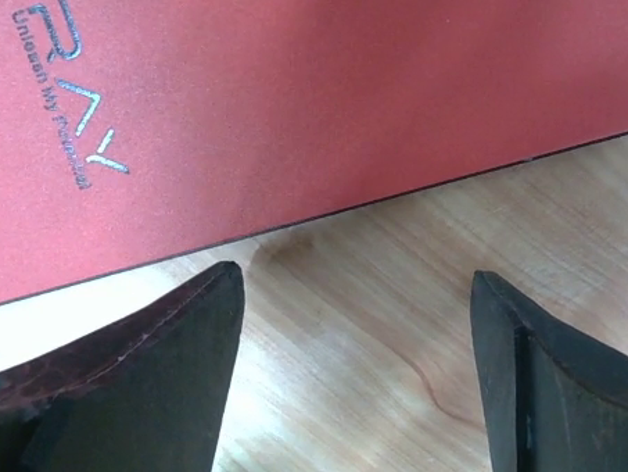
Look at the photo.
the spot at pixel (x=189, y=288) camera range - 12.7 centimeters
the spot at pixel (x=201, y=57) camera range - 12.8 centimeters
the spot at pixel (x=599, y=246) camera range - 14.0 centimeters
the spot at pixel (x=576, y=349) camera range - 8.6 centimeters
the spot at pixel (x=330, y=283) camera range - 15.8 centimeters
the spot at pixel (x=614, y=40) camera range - 11.1 centimeters
